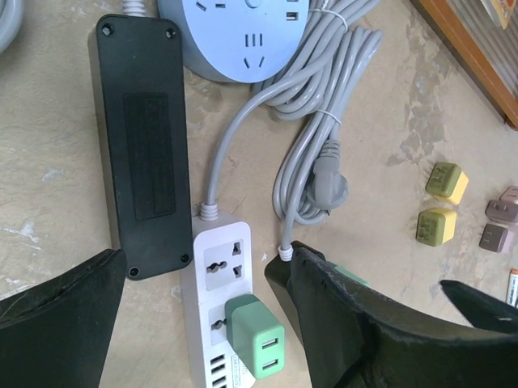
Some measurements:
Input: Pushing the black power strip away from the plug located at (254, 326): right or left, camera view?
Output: left
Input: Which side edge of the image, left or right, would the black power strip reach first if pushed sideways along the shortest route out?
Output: left
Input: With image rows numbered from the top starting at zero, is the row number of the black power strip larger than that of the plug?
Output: no
